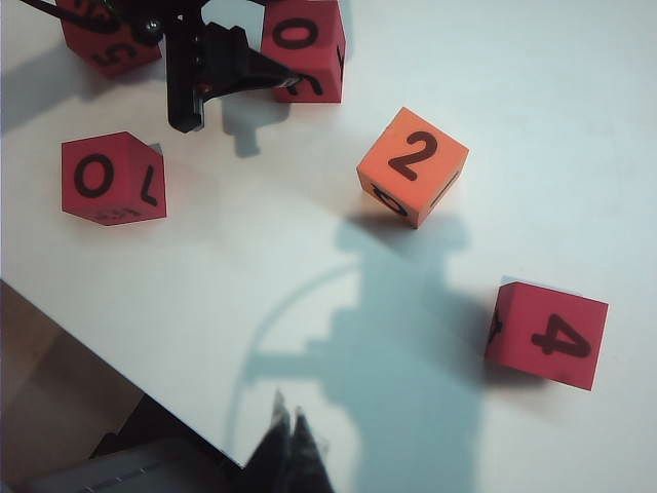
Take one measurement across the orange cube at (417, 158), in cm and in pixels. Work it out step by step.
True span ≈ 6.0 cm
Opposite edges: (384, 203), (438, 130)
Apparent span = sqrt((438 - 384)^2 + (203 - 130)^2) = 91 px
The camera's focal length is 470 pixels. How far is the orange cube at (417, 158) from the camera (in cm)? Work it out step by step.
Depth = focal length * true span / apparent span = 470 * 6.0 / 91 = 31.0 cm
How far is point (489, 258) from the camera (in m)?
0.326
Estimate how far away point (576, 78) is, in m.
0.337
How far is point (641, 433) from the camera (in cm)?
29.5
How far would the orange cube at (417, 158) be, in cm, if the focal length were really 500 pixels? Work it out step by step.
Depth = focal length * true span / apparent span = 500 * 6.0 / 91 = 33.0 cm
